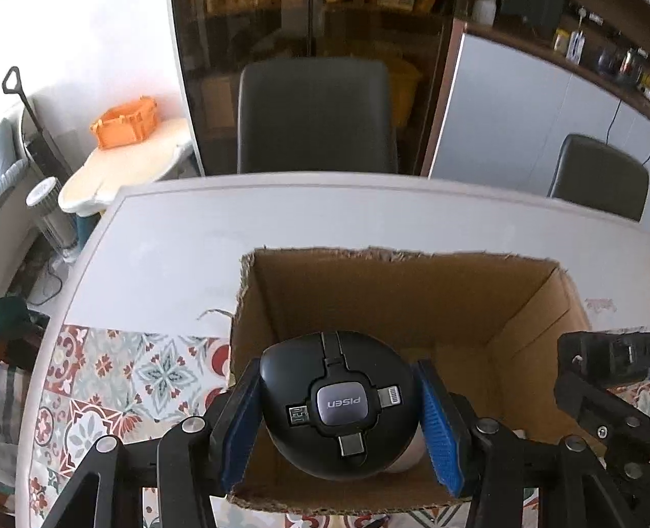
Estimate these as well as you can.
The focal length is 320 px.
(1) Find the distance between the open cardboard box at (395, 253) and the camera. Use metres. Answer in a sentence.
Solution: The open cardboard box at (395, 253) sits about 0.197 m away.
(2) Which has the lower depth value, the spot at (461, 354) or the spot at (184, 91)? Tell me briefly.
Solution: the spot at (461, 354)
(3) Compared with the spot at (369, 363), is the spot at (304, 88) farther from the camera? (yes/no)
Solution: Yes
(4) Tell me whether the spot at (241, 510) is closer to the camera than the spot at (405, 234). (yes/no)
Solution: Yes
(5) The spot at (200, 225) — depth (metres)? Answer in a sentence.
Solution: It's about 0.430 m away.
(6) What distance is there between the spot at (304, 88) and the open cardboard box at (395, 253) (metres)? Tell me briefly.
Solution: approx 0.638 m
